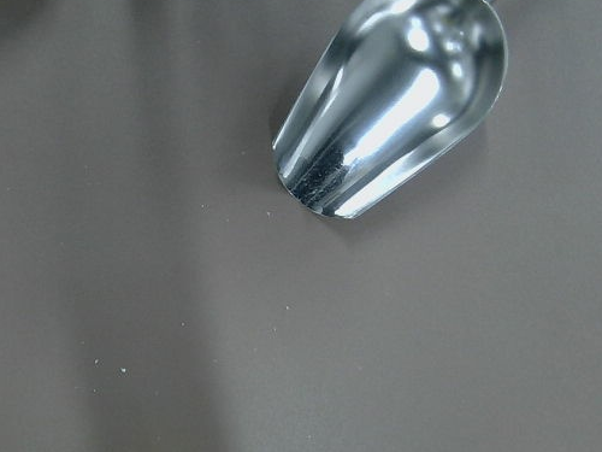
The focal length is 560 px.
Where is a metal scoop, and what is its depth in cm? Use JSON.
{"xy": [409, 75], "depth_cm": 33.5}
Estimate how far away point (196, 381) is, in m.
0.38
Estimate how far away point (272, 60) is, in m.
0.36
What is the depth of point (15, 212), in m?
0.38
